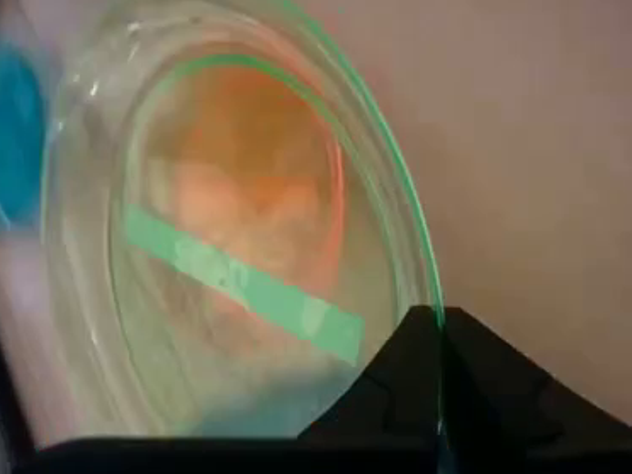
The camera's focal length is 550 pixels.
Prompt: Depth reading at point x=561, y=70, in millimetres? Number only.
Response: 173

Prompt: Point x=238, y=240 is further than point x=478, y=303 by how much, in millimetres? Number only.
Response: 91

Prompt: Identify whichever of point x=461, y=157 and point x=602, y=238 lies farther from the camera.
Response: point x=461, y=157

Prompt: depth from camera for point x=303, y=163
I need it in millimetres. Number only.
Response: 253

Prompt: Where along the depth axis is point x=610, y=129, counting from the camera, in millimetres? Number only.
Response: 162

Prompt: What distance separates point x=461, y=157 from point x=602, y=238, in millimetres? Number only.
Response: 60

